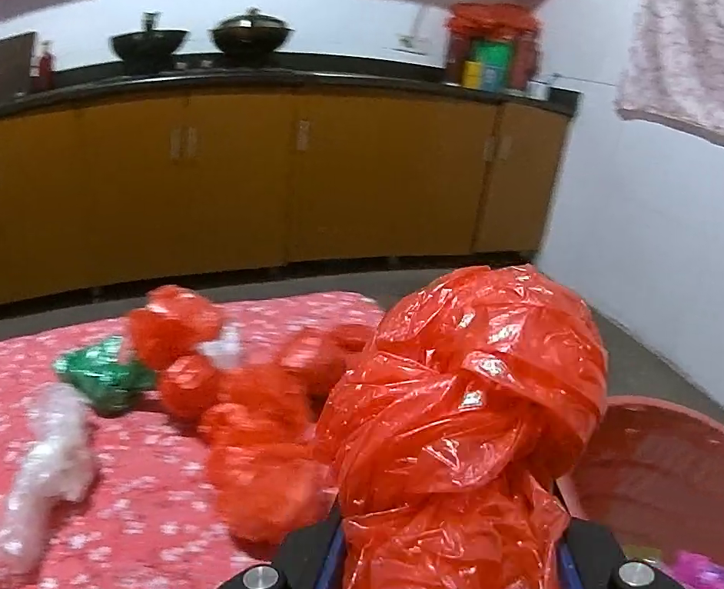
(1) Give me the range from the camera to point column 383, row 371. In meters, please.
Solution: 0.118 m.
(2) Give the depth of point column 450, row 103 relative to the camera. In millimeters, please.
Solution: About 1645 mm.
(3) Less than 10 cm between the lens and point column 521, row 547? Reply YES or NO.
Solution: YES.
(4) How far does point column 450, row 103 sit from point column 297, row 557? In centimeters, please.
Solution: Close to 176.8 cm.
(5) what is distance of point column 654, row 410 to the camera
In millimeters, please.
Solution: The depth is 393 mm.
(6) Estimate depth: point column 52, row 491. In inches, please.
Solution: Looks like 9.5 in.
